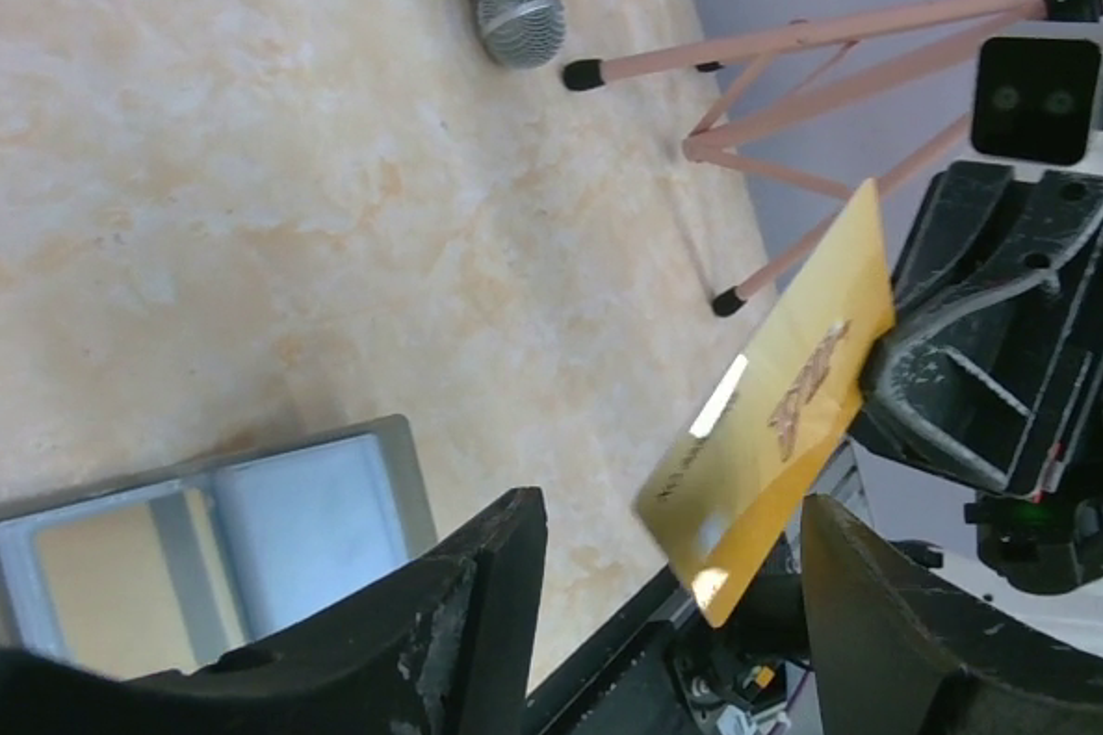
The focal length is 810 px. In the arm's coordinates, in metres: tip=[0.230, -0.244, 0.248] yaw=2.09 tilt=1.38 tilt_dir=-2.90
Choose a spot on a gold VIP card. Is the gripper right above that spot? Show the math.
Gold VIP card: pixel (738, 470)
Where the gripper would land: (666, 514)
Offset right in the image ≈ 0.010 m
Offset up in the image ≈ 0.009 m
Image right, in the arm's axes = (cos(yaw), sin(yaw)) = (cos(2.09), sin(2.09)) = (-0.496, 0.868)
Image up, in the arm's axes = (-sin(yaw), cos(yaw)) = (-0.868, -0.496)
Move = offset right × image right + offset up × image up = 0.010 × (-0.496, 0.868) + 0.009 × (-0.868, -0.496) = (-0.013, 0.004) m
New position = tip + move = (0.230, -0.244) + (-0.013, 0.004) = (0.217, -0.240) m
Length of the move = √((-0.013)² + 0.004²) = 0.014 m
Lined up (within 0.02 m)? 0.014 < 0.02, so yes
